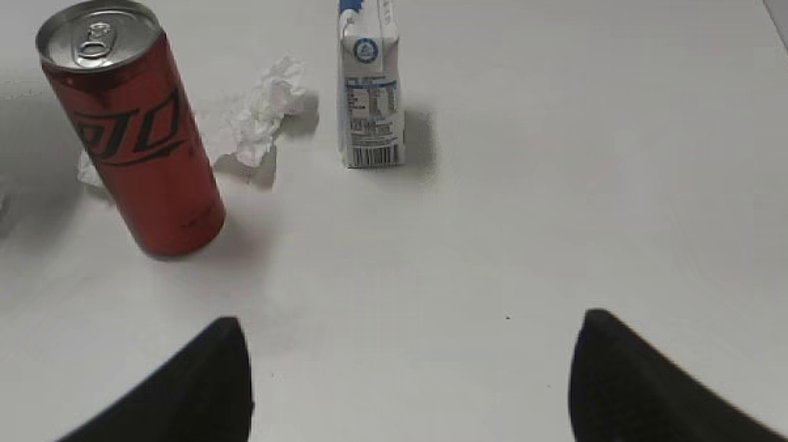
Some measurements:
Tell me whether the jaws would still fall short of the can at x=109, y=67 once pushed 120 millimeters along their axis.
yes
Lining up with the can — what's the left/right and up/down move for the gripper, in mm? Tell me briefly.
Roughly 127 millimeters to the left and 23 millimeters up.
